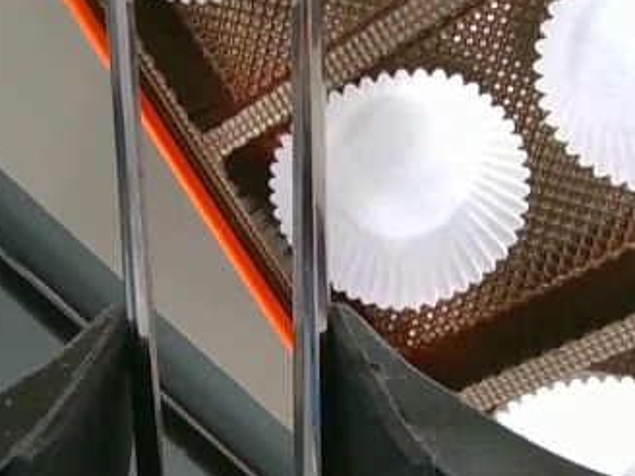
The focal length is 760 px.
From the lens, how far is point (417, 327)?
0.855 feet

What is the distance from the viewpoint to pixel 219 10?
0.24 meters

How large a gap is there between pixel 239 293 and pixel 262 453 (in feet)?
0.25

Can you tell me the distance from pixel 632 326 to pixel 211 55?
0.15 metres

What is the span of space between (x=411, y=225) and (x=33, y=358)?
0.566 ft

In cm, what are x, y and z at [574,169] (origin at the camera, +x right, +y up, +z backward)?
(7.8, 2.1, -23.7)

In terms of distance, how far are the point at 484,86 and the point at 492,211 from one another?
0.132 feet

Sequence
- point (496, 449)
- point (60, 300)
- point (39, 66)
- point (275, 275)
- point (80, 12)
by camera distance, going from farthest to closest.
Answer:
point (60, 300), point (39, 66), point (275, 275), point (80, 12), point (496, 449)

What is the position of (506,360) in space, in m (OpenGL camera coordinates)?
(0.055, -0.036, -0.228)

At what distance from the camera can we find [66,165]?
28.1cm

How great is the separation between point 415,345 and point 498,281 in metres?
0.04

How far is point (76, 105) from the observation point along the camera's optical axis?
27.3 cm

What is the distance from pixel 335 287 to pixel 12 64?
14.8 cm

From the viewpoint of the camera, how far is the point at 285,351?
289 mm

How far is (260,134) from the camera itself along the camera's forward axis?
0.709 feet

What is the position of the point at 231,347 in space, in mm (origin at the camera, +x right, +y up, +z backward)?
(-34, -42, -294)

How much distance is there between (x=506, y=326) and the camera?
24.5 centimetres

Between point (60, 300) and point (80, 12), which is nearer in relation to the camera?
point (80, 12)

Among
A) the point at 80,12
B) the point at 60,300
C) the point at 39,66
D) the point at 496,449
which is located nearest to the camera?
the point at 496,449

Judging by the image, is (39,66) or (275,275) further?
(39,66)

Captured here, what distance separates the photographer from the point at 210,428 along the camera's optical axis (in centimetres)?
32.0

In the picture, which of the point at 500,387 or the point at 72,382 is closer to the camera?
the point at 72,382

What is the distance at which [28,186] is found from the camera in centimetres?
28.7
